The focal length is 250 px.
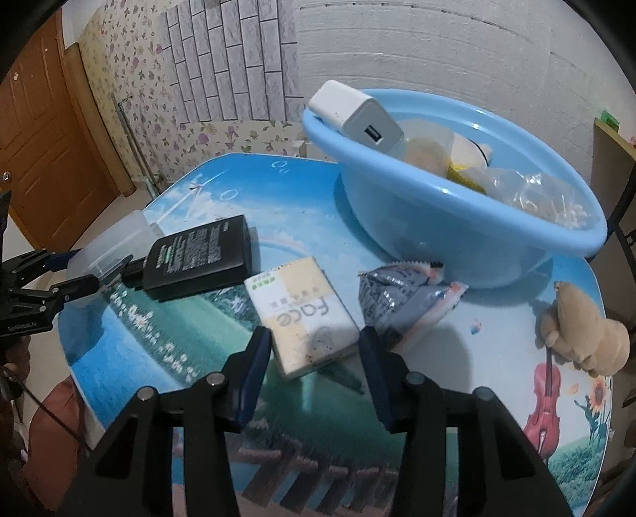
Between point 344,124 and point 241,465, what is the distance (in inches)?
7.18

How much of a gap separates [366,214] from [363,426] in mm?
129

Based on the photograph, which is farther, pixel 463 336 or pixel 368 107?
pixel 463 336

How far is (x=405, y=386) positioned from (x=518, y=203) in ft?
0.433

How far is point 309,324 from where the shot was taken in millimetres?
122

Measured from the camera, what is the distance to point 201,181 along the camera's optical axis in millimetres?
289

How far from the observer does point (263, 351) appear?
0.100 meters

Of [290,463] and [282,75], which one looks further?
[282,75]

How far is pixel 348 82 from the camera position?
53.2 cm

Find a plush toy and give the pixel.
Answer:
(584, 334)

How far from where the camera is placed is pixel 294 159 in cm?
29.9

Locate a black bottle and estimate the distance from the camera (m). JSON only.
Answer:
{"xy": [199, 255], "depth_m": 0.162}

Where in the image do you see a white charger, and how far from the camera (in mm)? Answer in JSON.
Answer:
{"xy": [358, 115], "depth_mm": 98}

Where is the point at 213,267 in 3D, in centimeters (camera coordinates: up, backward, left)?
(0.0, -15.5, 6.9)

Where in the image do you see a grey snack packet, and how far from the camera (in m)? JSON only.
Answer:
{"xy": [402, 302], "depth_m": 0.126}

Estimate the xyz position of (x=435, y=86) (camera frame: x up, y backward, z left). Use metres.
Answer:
(0.466, -0.439, -0.307)

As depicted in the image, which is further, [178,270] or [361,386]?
[178,270]

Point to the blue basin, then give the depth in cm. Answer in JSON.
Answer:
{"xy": [457, 227], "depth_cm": 9.6}

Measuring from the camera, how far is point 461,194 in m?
0.073

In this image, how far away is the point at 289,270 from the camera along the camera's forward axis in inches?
5.58

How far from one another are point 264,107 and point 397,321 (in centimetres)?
83.7

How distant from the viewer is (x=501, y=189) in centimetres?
11.4
